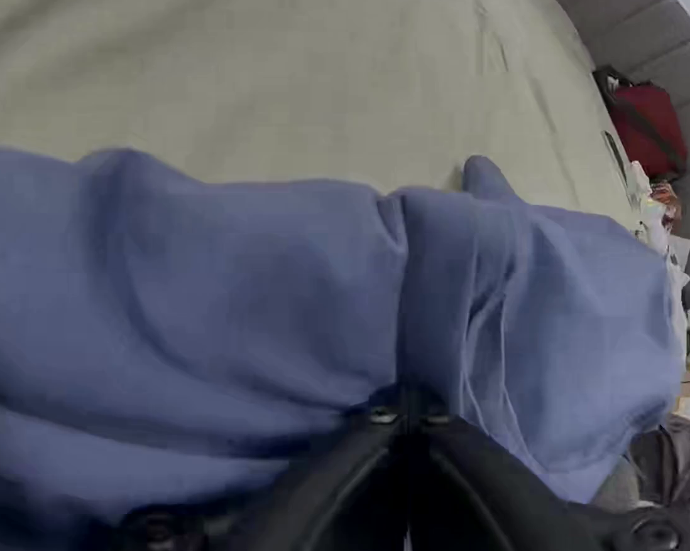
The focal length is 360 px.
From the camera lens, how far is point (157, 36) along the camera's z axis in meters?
0.097

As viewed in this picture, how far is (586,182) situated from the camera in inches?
12.39

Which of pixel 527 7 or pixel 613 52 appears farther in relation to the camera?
pixel 613 52

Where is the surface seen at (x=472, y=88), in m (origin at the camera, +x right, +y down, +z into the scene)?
(0.085, -0.129, 0.211)

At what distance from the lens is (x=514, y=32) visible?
333 millimetres

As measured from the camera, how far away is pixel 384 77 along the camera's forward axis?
0.519 feet

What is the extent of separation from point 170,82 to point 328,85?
6.6 cm

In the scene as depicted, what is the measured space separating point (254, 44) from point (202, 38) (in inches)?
0.86

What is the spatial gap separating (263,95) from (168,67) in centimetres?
3.6

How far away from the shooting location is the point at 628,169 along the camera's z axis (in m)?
0.522

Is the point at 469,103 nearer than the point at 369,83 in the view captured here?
No

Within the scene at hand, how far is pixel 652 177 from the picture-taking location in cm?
55.8

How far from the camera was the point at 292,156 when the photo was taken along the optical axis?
4.69 inches

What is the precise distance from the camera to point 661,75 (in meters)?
0.551

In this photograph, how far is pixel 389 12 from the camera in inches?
7.09

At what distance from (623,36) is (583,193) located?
823 millimetres

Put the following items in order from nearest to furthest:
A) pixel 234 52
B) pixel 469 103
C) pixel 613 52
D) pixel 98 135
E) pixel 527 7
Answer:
pixel 98 135 < pixel 234 52 < pixel 469 103 < pixel 527 7 < pixel 613 52

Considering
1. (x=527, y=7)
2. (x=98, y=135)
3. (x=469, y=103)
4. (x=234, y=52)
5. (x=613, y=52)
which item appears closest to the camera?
(x=98, y=135)

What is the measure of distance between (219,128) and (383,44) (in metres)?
0.115

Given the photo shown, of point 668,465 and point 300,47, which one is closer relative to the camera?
point 300,47

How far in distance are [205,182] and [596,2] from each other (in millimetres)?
1216

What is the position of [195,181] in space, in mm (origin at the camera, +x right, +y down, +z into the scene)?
(-44, -26, 96)

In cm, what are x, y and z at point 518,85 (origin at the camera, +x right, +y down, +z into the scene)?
(15.7, -17.7, 27.1)
